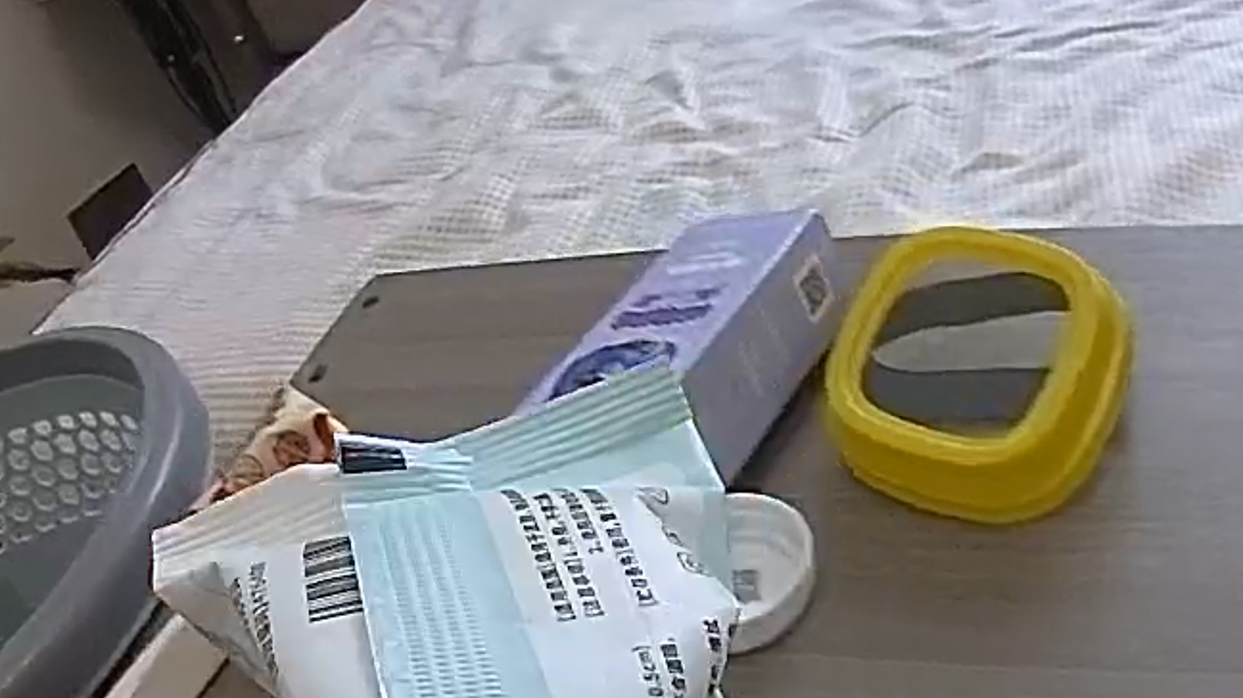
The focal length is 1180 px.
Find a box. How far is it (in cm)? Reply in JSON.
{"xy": [729, 307], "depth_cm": 28.0}
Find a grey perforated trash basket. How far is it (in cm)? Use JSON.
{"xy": [16, 480], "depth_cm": 49.2}
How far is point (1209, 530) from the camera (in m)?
0.234
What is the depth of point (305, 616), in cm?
11.9
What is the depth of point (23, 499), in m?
0.497
